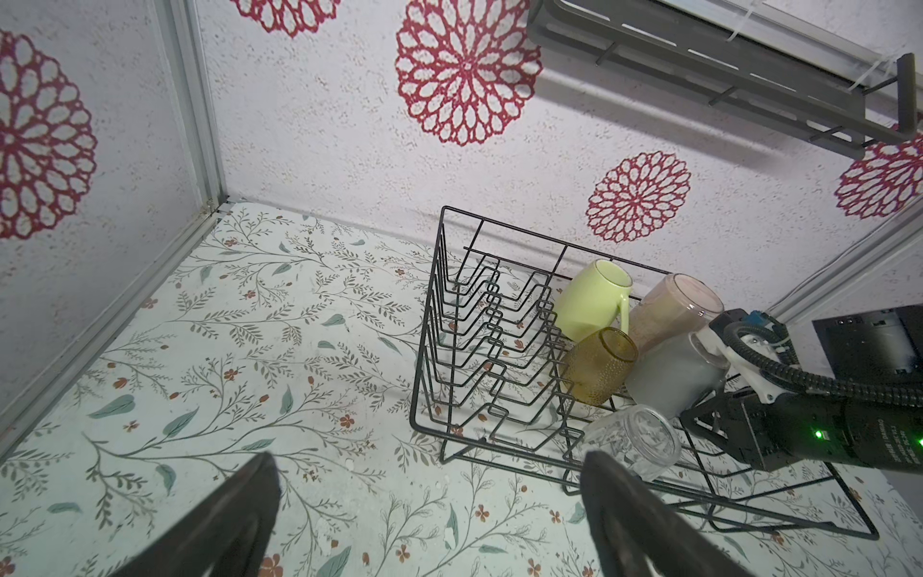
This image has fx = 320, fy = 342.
1. Sweeping left in the camera image, does the gripper travel toward or away from the amber tumbler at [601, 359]? Return JSON.
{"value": "away from"}
2. Which border of the frame, right or left, lies nearest the amber tumbler? Return JSON.
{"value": "right"}
3. From the camera's perspective, if the gripper moves sideways to knock the yellow-green mug aside, is the gripper side closest to the yellow-green mug its right or left? Return JSON.
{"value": "right"}
4. Would at least one of these be false in the camera view: 'the yellow-green mug is left of the gripper', 'the gripper is right of the yellow-green mug'? Return JSON.
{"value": "yes"}
